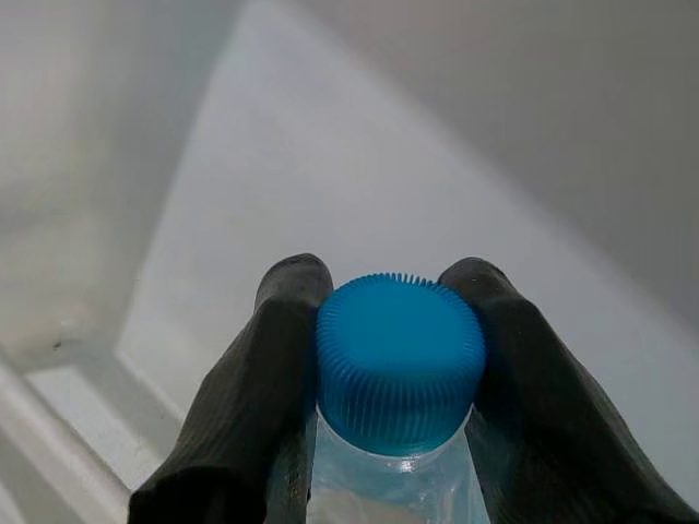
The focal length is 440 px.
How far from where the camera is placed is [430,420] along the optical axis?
0.225 feet

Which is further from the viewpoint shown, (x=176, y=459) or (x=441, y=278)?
(x=441, y=278)

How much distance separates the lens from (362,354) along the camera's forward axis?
0.223ft

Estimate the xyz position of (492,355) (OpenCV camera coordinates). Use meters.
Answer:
(0.022, 0.015, 0.069)

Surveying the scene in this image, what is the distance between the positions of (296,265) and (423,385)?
37 millimetres

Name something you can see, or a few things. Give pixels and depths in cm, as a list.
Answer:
- blue cap (401, 359): 6.7 cm

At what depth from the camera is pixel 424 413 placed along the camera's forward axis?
0.221 feet

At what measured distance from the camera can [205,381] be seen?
6.3 cm

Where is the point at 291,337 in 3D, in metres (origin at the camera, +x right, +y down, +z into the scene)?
(-0.008, 0.012, 0.065)

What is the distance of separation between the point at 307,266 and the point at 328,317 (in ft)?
0.065

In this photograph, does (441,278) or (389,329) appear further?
(441,278)

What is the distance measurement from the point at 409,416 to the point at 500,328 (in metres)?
0.020

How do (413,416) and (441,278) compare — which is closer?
(413,416)

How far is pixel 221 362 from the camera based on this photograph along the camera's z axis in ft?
0.214

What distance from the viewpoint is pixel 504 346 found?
6.7 centimetres

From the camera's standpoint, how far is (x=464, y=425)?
8.2 cm

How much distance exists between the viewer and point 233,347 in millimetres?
67
